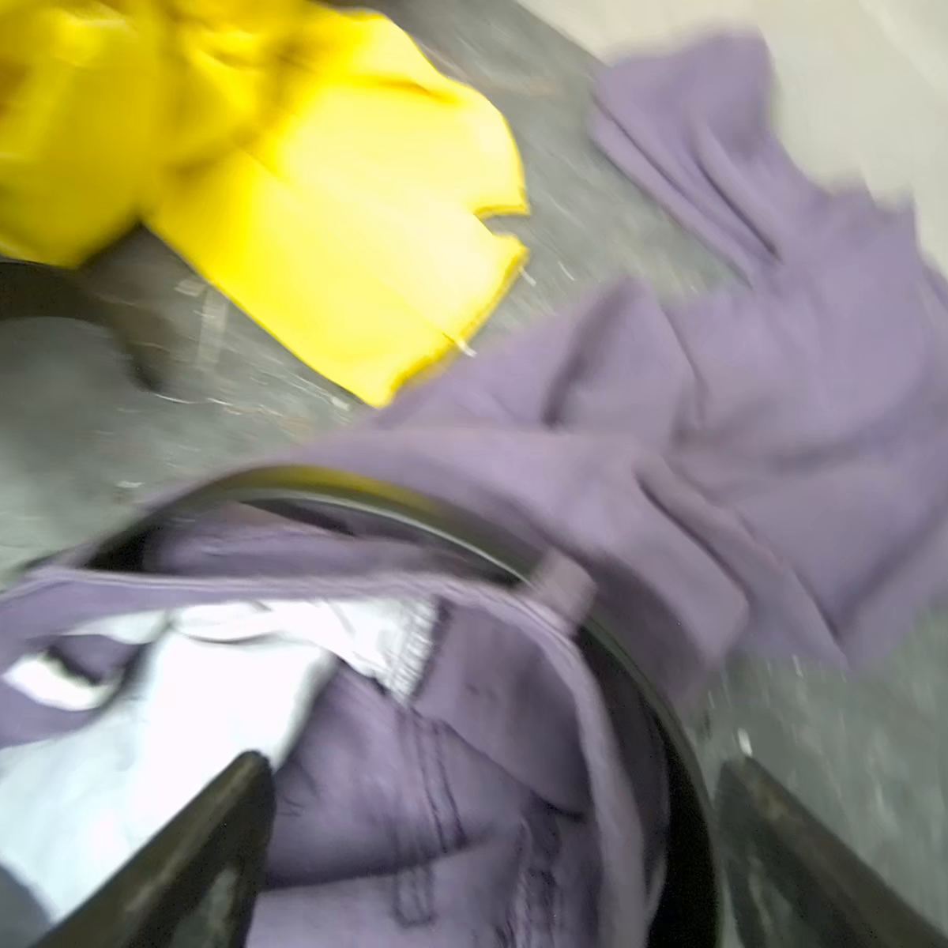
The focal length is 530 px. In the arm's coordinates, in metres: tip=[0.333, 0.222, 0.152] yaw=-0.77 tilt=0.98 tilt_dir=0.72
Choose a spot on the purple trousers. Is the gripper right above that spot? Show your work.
Purple trousers: pixel (797, 427)
Going straight down, the gripper lands at: (466, 785)
Gap right in the image ≈ 0.182 m
Gap up in the image ≈ 0.170 m
Image right, in the arm's axes = (cos(yaw), sin(yaw)) = (cos(-0.77), sin(-0.77)) = (0.718, -0.696)
Image up, in the arm's axes = (-sin(yaw), cos(yaw)) = (0.696, 0.718)
Move = gap right * image right + gap up * image up = 0.182 * (0.718, -0.696) + 0.170 * (0.696, 0.718) = (0.249, -0.005) m
New position = tip + move = (0.333, 0.222) + (0.249, -0.005) = (0.582, 0.217) m
Distance to move = sqrt(0.249^2 + (-0.005)^2) = 0.249 m
Lined up (within 0.02 m)? 0.249 >= 0.02, so no
